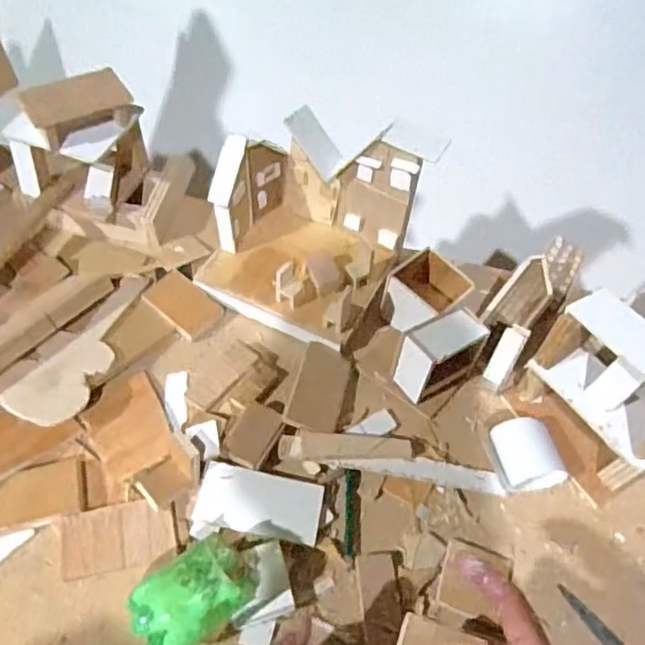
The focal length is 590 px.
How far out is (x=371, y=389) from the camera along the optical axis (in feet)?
1.89

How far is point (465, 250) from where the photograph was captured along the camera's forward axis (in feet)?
3.44

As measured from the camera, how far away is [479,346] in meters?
0.56

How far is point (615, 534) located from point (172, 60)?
0.95 meters

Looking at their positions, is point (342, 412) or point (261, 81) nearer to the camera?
point (342, 412)

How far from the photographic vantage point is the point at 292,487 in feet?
1.64

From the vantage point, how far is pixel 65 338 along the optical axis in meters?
0.57

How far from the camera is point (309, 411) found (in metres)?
0.54

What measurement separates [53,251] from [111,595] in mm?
374

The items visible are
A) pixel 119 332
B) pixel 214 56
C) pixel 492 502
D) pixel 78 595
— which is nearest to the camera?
pixel 78 595

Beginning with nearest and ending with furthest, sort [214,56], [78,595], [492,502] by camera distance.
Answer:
[78,595], [492,502], [214,56]

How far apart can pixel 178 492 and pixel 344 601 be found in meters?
0.16

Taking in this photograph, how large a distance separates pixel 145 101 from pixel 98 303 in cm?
59.5

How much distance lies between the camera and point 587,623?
46.0cm

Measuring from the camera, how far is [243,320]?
61.3 cm

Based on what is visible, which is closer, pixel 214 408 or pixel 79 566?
pixel 79 566

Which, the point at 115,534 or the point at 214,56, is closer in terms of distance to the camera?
the point at 115,534

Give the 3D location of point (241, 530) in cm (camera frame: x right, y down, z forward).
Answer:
(-6.6, 17.0, 48.2)

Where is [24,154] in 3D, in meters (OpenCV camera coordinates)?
(-0.300, -0.169, 0.593)

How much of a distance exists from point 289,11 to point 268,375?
2.377 ft

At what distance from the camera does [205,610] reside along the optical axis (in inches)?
15.97

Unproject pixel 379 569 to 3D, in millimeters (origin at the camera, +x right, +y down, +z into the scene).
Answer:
(46, 198, 472)

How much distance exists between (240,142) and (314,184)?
94 mm
